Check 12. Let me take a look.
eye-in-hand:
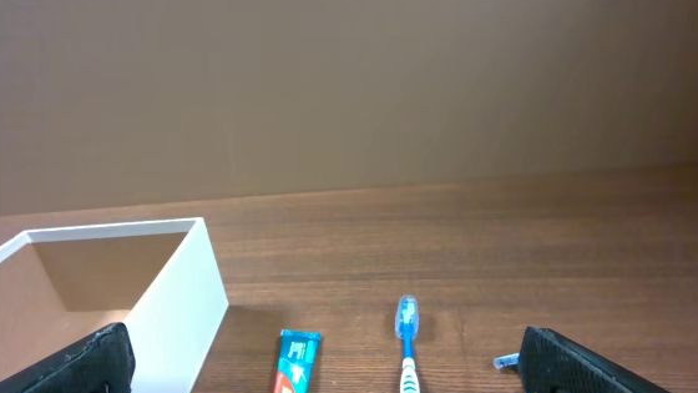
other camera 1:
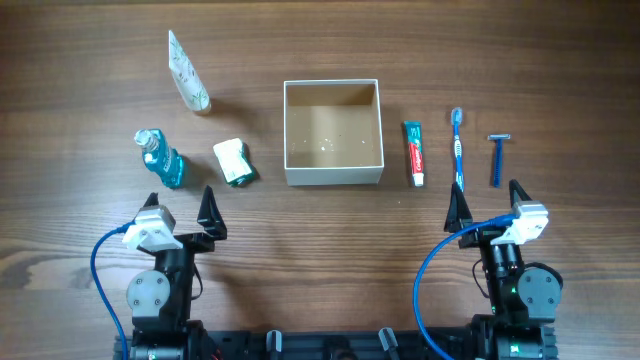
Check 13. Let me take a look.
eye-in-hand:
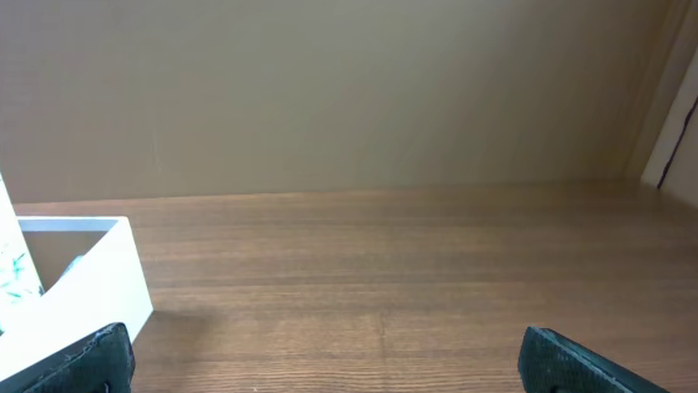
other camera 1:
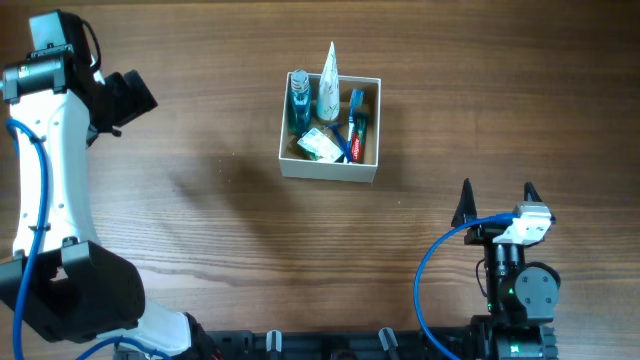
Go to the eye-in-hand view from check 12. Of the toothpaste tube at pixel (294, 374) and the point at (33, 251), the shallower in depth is the toothpaste tube at pixel (294, 374).
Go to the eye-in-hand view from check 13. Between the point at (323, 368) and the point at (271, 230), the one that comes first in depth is the point at (323, 368).
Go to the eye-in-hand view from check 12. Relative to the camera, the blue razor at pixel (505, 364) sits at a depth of 30.7 centimetres.
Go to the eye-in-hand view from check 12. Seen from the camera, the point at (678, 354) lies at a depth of 30.4 centimetres.
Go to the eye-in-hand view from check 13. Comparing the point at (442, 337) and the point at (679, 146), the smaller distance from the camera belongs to the point at (442, 337).
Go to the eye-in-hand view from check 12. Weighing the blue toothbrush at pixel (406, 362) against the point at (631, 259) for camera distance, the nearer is the blue toothbrush at pixel (406, 362).
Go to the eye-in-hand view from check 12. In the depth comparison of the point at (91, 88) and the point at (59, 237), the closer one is the point at (59, 237).
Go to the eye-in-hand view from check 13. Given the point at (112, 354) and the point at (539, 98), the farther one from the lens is the point at (539, 98).
